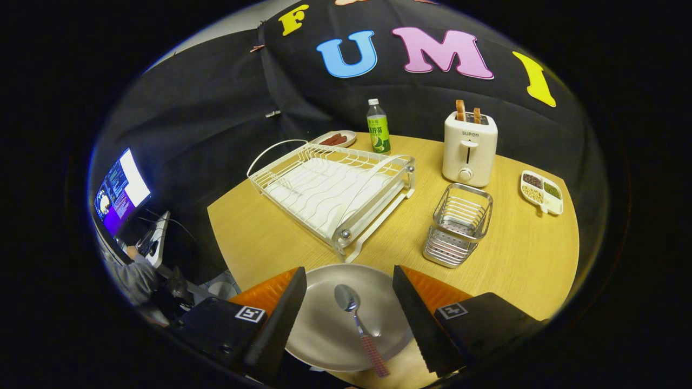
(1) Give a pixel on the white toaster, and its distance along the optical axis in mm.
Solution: x=468, y=154, 298 mm
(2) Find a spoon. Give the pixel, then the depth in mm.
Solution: x=357, y=323, 180 mm
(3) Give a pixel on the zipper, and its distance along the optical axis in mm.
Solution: Not in this picture.
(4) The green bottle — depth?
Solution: 459 mm.
